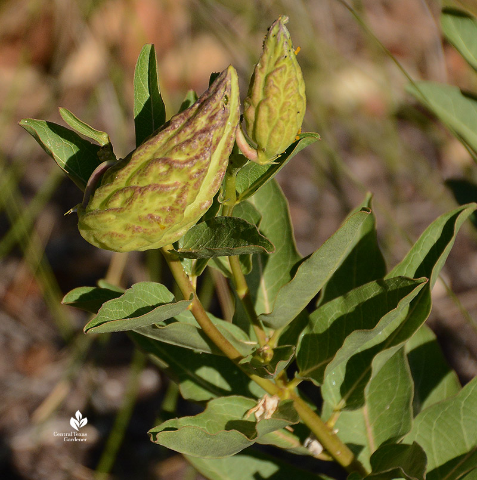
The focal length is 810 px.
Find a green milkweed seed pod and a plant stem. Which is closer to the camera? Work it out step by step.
Green milkweed seed pod: at (167, 176), depth ~ 26.3 cm
Plant stem: at (263, 383), depth ~ 32.7 cm
Compare the depths: 26.3 < 32.7
Closer: green milkweed seed pod
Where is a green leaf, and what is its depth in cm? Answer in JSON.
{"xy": [275, 261], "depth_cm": 37.7}
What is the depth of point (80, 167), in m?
0.304
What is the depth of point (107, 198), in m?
0.271
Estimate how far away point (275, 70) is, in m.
0.275
